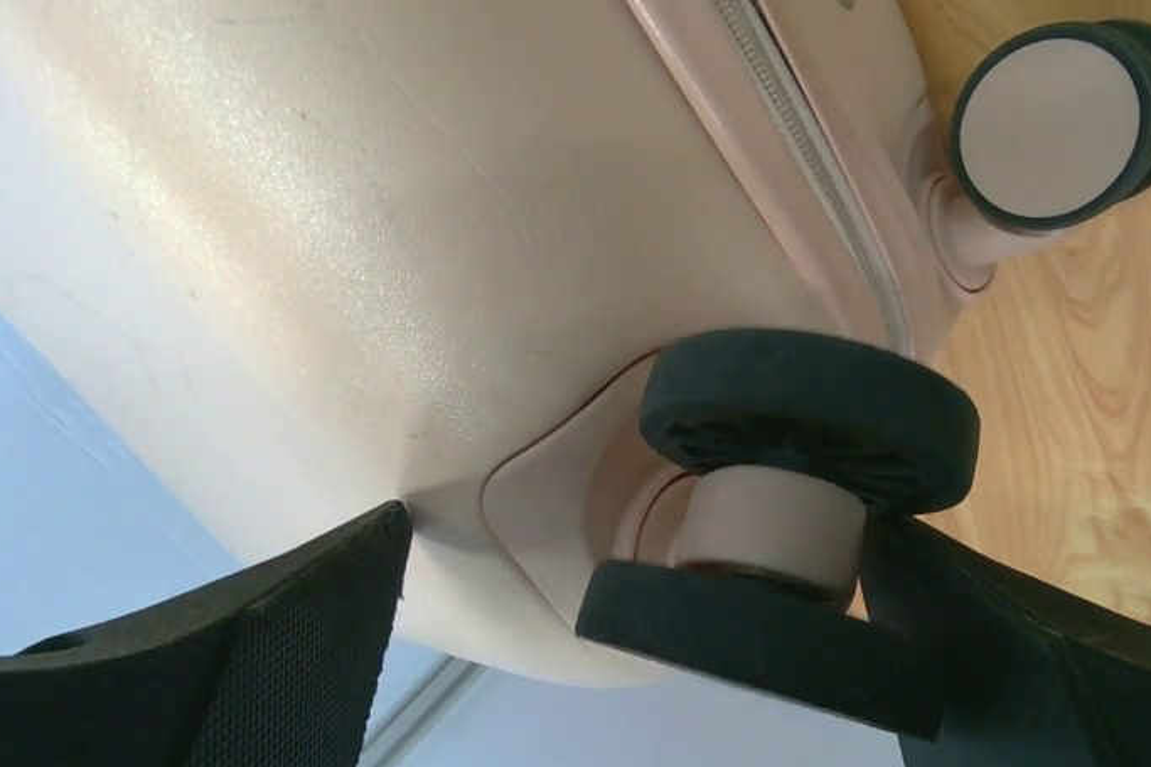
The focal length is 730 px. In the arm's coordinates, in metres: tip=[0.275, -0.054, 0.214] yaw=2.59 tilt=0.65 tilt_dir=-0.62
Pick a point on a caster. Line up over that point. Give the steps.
Caster: pixel (804, 422)
Spot straight below the gripper: (643, 502)
Gap right in the image ≈ 0.031 m
Gap up in the image ≈ 0.056 m
Image right, in the arm's axes = (cos(yaw), sin(yaw)) = (cos(2.59), sin(2.59)) = (-0.852, 0.524)
Image up, in the arm's axes = (-sin(yaw), cos(yaw)) = (-0.524, -0.852)
Move = gap right * image right + gap up * image up = 0.031 * (-0.852, 0.524) + 0.056 * (-0.524, -0.852) = (-0.056, -0.031) m
Goal = tip + move = (0.275, -0.054) + (-0.056, -0.031) = (0.219, -0.085) m
Distance to move = sqrt((-0.056)^2 + (-0.031)^2) = 0.064 m
Lined up before the move (within 0.02 m)? 0.064 >= 0.02, so no
